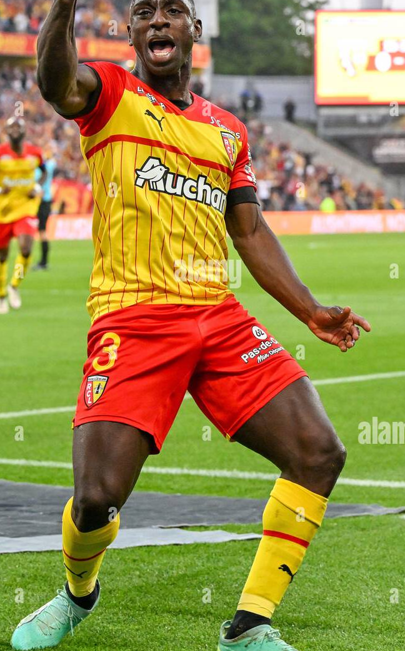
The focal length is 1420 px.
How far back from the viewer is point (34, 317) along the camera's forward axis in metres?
17.5

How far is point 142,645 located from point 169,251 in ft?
4.38

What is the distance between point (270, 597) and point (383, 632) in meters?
0.45

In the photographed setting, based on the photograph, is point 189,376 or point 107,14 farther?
point 107,14

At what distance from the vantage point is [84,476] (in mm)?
4553

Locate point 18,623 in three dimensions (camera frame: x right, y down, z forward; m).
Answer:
(-0.66, 1.06, 5.08)

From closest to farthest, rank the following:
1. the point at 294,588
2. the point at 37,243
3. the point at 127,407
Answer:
1. the point at 127,407
2. the point at 294,588
3. the point at 37,243

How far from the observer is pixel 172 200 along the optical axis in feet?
15.8

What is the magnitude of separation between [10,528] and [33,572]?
0.81 metres

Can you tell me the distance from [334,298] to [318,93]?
32216 mm

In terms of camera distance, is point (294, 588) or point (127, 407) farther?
point (294, 588)

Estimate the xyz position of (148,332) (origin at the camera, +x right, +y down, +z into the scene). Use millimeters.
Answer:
(-180, 23, 4709)

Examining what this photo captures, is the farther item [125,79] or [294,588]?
[294,588]

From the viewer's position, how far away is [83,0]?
165 feet

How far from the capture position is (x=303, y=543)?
4801 millimetres

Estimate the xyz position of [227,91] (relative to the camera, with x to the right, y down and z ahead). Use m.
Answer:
(1.15, -10.68, 64.38)

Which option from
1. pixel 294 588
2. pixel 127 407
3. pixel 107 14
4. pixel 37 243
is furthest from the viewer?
pixel 107 14

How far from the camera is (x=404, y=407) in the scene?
10.4m

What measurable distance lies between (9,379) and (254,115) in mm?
49665

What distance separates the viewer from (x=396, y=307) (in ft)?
61.8

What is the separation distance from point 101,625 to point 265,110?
202ft

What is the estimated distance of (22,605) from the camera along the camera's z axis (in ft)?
17.4

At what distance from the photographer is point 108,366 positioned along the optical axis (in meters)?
4.68
